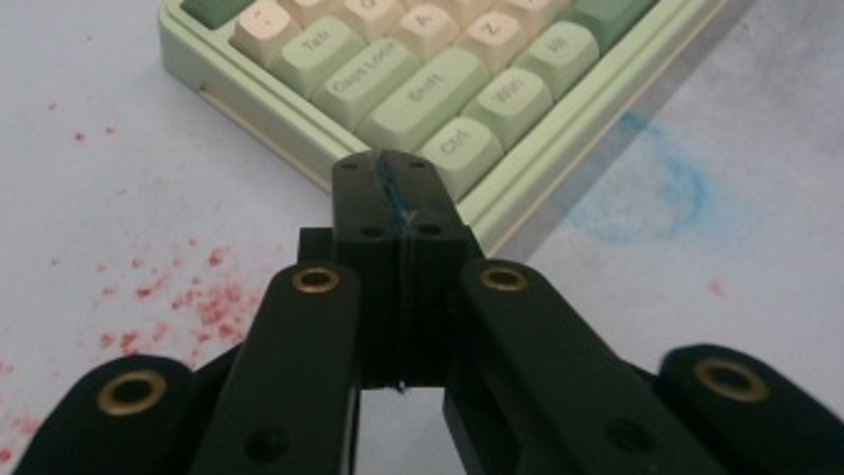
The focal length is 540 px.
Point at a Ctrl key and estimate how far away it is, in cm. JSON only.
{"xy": [463, 143], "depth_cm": 14.5}
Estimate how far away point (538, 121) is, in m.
0.155
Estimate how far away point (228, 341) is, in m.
0.157
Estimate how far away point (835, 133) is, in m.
0.163
